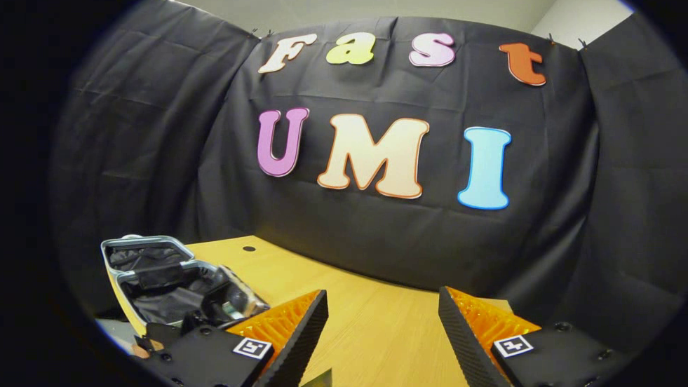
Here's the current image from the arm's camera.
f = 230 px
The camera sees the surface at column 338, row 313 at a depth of 51.6 cm.
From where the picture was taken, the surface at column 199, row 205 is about 111.3 cm away.
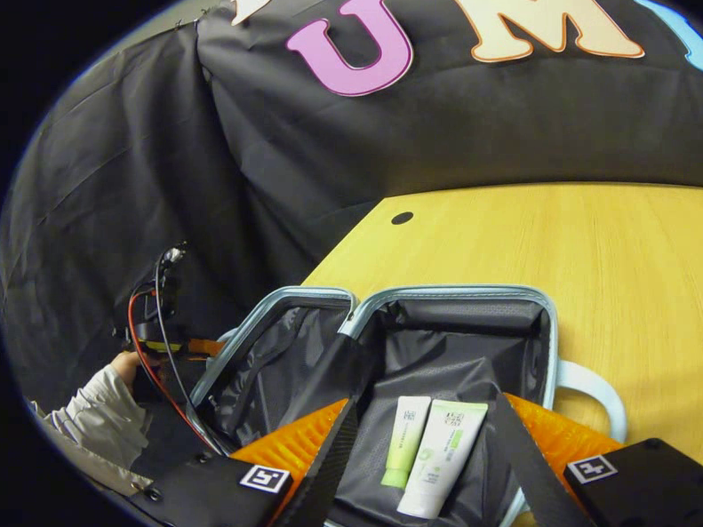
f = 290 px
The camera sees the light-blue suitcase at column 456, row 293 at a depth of 29.0 cm.
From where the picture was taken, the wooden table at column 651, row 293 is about 20.4 cm away.
